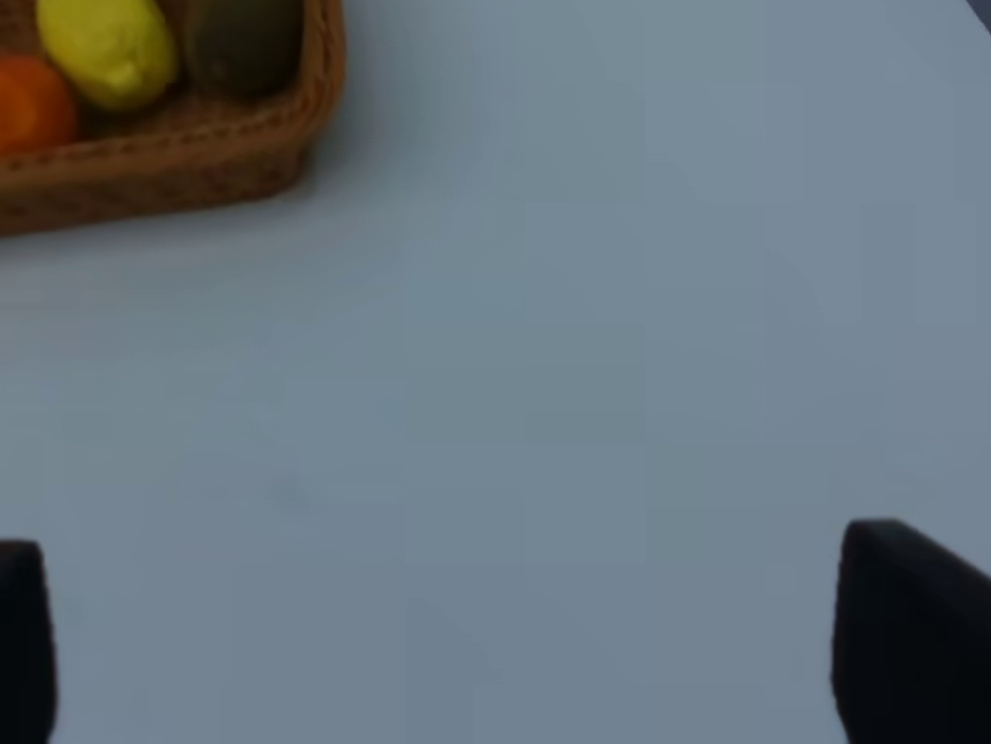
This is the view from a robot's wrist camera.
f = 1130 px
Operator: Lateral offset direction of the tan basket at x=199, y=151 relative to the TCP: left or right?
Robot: left
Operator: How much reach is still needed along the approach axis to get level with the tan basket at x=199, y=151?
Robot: 364 millimetres
